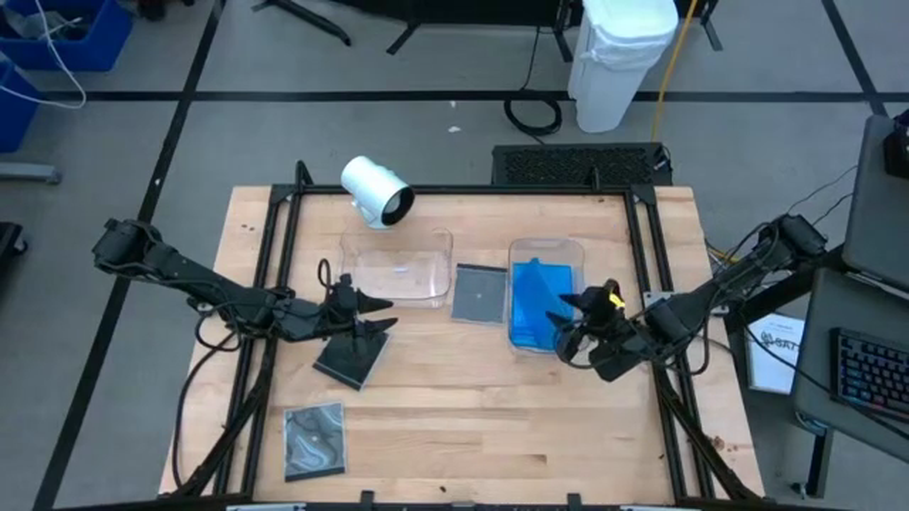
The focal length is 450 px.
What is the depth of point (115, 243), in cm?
72.5
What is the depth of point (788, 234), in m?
0.72
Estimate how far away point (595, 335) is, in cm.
79.6
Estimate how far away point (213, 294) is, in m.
0.76
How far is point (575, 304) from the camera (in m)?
0.88
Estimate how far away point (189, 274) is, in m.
0.74
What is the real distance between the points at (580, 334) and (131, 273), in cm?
75.9
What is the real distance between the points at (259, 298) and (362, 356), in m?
0.21
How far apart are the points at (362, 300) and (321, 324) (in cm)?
9.2
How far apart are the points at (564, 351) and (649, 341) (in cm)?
13.7
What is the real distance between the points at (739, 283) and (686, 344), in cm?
12.2
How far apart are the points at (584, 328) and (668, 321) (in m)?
0.15
